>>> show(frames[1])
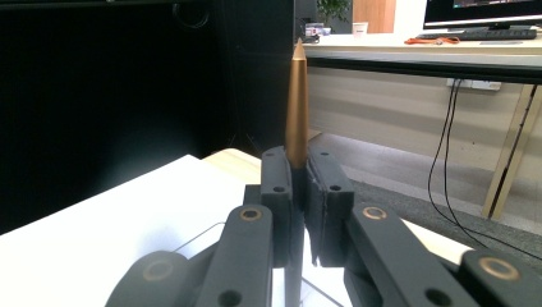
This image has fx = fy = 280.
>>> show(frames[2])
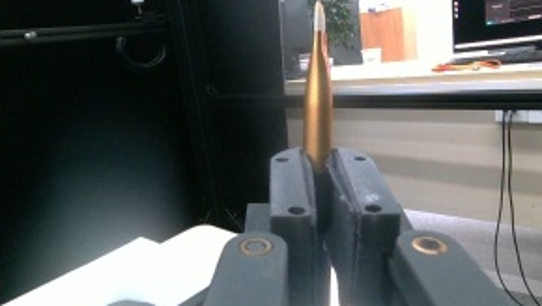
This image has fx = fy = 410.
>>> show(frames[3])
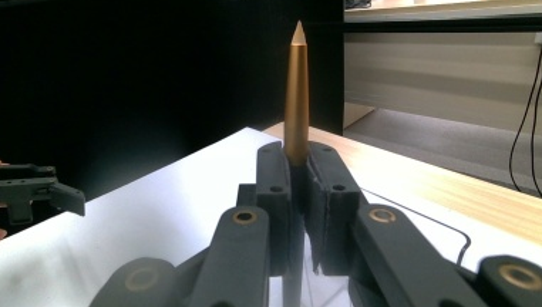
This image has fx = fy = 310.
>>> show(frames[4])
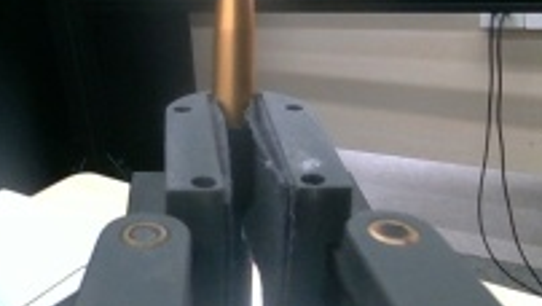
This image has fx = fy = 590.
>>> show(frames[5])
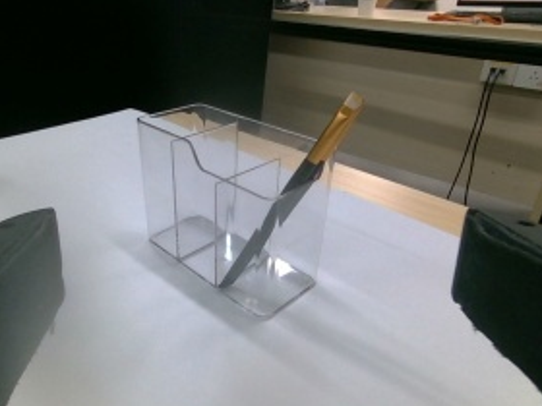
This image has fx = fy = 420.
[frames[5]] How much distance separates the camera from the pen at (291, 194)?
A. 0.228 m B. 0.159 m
A.
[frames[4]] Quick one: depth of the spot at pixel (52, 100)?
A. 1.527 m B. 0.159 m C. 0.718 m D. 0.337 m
A.
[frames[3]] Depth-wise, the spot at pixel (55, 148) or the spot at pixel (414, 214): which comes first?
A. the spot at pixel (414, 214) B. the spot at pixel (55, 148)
A.
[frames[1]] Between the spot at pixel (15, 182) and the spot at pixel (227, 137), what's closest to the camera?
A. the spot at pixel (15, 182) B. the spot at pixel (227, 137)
A.
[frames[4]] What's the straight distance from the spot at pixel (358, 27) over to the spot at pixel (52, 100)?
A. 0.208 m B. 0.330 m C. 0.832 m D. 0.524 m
C.
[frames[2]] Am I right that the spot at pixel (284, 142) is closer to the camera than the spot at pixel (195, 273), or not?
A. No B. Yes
A.
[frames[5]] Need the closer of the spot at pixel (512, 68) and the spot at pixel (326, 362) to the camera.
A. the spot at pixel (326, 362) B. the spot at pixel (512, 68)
A.
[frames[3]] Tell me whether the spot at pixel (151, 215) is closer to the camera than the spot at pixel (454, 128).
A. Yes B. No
A.
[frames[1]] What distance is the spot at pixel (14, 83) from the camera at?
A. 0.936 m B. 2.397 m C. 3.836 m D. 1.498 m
A.
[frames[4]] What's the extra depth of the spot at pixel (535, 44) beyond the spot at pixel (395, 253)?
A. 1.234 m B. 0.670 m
A.
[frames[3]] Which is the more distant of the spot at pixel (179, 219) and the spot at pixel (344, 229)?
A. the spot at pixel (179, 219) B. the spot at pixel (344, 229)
A.
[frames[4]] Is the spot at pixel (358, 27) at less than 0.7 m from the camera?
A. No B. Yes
A.
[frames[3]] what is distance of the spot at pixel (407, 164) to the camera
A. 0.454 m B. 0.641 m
A.
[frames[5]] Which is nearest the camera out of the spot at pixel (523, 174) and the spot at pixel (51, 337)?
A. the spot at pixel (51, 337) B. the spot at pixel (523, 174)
A.
